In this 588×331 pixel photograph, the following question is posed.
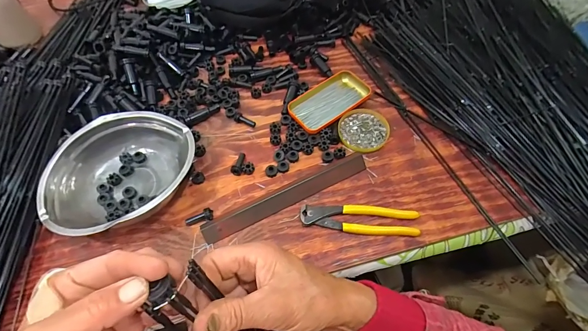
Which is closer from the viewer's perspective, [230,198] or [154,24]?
[230,198]

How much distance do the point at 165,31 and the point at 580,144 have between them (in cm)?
73.8

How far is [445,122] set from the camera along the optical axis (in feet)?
1.816

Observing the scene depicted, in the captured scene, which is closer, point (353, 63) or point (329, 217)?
point (329, 217)

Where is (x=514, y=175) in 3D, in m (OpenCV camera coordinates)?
(0.338, 0.016, 0.498)

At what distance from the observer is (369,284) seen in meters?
0.281

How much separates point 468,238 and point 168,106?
0.542 m

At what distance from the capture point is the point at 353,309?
0.257 meters

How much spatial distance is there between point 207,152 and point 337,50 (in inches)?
13.54

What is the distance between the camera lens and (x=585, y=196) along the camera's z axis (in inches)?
18.56

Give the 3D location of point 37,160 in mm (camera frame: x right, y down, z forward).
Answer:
(-393, -8, 496)

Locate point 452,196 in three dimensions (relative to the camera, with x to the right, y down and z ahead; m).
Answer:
(0.239, 0.047, 0.489)

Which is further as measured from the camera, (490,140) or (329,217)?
(490,140)

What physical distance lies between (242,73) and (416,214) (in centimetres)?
40.2

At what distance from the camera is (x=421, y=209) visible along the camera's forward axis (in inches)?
18.98

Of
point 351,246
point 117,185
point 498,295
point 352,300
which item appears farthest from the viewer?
point 498,295

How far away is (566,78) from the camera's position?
535 mm

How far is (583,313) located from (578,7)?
554 millimetres

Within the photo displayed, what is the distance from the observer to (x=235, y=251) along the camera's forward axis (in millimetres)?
260

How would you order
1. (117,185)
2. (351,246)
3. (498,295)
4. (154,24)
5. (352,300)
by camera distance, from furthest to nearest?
(498,295) > (154,24) > (117,185) > (351,246) > (352,300)

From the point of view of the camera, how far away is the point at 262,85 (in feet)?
2.013

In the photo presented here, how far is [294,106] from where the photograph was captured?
573 millimetres

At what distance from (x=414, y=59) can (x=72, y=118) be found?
0.623 m
